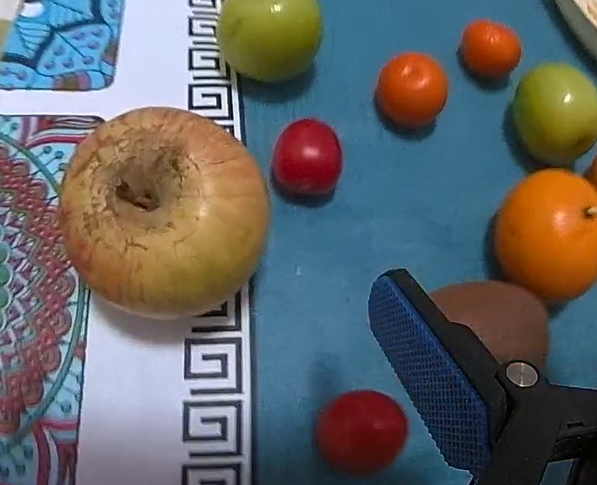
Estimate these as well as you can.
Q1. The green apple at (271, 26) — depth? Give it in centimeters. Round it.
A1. The green apple at (271, 26) sits about 20 cm away.

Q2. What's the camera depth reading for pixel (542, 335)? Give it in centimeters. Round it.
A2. About 17 cm.

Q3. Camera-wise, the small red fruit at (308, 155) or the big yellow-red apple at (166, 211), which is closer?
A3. That's the big yellow-red apple.

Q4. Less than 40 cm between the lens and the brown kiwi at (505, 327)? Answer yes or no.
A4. yes

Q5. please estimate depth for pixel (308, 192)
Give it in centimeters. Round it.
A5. Depth: 20 cm.

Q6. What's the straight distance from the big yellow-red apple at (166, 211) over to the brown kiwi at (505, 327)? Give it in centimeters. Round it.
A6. It's about 13 cm.

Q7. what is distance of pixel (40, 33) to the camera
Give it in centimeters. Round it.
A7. The depth is 22 cm.

